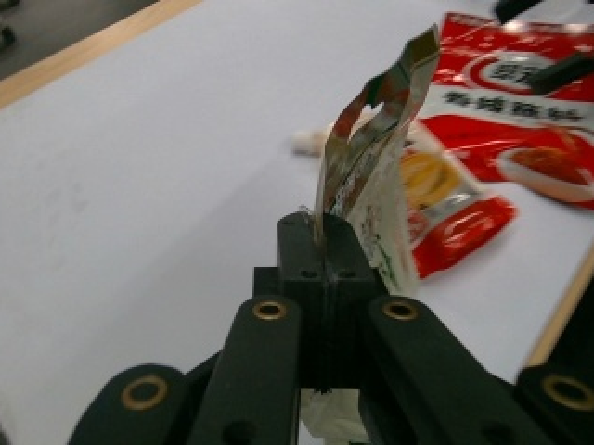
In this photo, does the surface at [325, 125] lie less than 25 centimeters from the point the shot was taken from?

No.

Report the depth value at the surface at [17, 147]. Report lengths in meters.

Close to 0.363 meters.

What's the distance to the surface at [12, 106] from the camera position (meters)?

It's 0.397 meters away.

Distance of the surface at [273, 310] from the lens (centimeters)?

Estimated at 7.6 centimeters.

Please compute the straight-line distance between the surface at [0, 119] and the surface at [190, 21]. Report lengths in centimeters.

Somewhere around 24.4 centimeters.

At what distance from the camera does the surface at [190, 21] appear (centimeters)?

The camera is 48.8 centimeters from the surface at [190, 21].

